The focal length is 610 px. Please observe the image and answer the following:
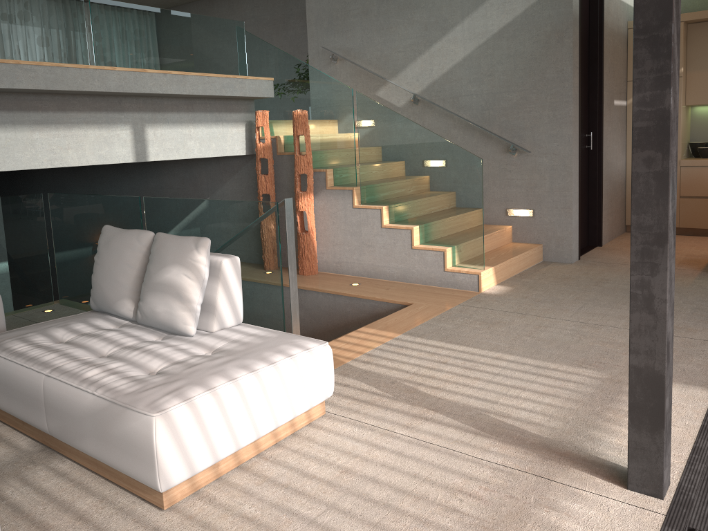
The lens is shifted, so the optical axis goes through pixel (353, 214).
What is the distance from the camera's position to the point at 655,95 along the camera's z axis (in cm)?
204

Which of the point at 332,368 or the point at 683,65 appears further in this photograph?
the point at 683,65

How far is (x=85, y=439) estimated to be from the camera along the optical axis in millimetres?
2441

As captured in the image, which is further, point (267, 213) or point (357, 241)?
point (357, 241)

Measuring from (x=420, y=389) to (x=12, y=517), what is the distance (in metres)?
1.89

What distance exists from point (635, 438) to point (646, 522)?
0.27 metres

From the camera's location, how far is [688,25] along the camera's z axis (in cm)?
715

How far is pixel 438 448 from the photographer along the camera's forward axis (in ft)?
8.58

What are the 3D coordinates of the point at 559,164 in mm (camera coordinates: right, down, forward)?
(2014, -491, 6004)

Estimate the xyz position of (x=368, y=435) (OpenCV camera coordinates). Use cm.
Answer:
(7, 100, 275)

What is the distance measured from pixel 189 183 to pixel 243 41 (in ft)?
6.42

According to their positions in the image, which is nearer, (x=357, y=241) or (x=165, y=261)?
(x=165, y=261)

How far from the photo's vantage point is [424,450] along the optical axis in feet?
8.54

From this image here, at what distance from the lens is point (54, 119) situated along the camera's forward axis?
188 inches

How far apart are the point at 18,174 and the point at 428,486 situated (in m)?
9.62

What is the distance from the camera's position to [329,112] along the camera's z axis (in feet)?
19.6

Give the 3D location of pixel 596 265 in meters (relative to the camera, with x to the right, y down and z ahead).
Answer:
(2.34, 0.50, 5.90)

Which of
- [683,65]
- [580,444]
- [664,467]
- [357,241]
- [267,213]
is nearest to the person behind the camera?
[664,467]

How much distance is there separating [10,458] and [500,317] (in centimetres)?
310

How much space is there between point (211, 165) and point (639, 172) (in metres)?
5.56

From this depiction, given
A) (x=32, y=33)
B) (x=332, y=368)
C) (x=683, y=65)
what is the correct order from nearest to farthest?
(x=332, y=368) → (x=32, y=33) → (x=683, y=65)

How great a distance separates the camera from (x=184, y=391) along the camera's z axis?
2.32 meters

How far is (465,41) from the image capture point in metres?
6.43
